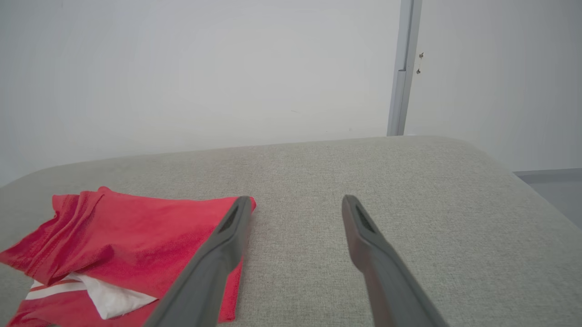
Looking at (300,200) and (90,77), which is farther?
(90,77)

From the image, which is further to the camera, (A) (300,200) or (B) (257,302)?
(A) (300,200)

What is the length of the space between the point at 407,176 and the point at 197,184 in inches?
12.68

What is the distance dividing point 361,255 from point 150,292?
198mm

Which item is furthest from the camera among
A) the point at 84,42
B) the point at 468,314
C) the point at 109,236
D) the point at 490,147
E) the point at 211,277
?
the point at 490,147

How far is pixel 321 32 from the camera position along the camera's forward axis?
532mm

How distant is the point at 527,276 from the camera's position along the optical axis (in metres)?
0.189

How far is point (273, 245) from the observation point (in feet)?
0.805

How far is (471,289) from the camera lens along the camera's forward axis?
187mm

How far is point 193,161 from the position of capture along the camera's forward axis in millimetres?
433

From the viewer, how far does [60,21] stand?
0.512 metres

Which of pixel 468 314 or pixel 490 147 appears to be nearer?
pixel 468 314

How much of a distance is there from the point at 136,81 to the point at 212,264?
684mm

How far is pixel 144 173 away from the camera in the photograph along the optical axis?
417 millimetres

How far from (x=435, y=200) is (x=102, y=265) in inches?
14.37

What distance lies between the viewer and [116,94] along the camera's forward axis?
0.605 m

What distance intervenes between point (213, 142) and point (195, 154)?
0.217 metres

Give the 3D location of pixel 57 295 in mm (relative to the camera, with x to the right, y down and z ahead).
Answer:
(-218, 127, 198)

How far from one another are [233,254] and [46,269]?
21.9cm

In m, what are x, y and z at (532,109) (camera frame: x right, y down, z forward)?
(0.731, -0.155, 0.646)

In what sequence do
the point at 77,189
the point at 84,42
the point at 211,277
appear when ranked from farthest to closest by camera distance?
1. the point at 84,42
2. the point at 77,189
3. the point at 211,277

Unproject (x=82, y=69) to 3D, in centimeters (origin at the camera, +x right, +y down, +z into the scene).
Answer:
(-54.4, -23.9, 57.0)

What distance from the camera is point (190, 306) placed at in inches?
2.42
